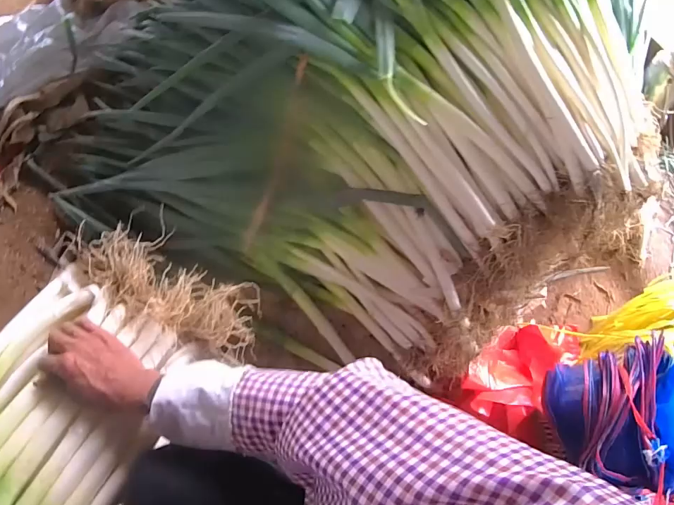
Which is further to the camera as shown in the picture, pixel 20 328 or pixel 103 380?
pixel 20 328

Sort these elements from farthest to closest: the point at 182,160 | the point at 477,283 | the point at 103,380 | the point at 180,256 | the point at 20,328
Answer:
the point at 180,256
the point at 182,160
the point at 477,283
the point at 20,328
the point at 103,380

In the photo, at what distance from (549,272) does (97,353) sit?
104.0 centimetres

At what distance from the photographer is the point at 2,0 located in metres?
1.155

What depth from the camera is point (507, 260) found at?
2.135ft

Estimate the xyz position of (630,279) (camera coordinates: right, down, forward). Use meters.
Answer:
(0.905, 0.091, 1.111)

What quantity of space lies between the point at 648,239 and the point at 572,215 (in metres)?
0.781

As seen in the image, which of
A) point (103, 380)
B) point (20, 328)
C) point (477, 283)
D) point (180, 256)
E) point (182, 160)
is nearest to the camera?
point (103, 380)

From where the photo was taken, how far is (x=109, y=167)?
2.880ft

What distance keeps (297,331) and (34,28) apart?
3.653 ft

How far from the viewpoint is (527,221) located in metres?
0.627

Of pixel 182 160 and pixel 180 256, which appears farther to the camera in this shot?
pixel 180 256

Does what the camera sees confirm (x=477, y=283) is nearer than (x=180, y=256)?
Yes

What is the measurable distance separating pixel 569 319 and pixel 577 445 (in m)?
0.386

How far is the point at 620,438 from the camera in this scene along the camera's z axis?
0.600 meters

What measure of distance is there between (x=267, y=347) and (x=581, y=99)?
2.460 feet

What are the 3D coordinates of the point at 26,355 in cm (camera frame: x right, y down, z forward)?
(-38.9, 13.5, 43.4)

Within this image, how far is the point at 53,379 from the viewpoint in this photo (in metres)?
0.400

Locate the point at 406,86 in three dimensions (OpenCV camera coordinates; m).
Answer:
(0.111, -0.260, 0.642)

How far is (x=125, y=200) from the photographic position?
91.5 cm

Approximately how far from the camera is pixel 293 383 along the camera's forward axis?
344mm

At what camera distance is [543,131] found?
625mm

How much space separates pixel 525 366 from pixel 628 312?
392mm
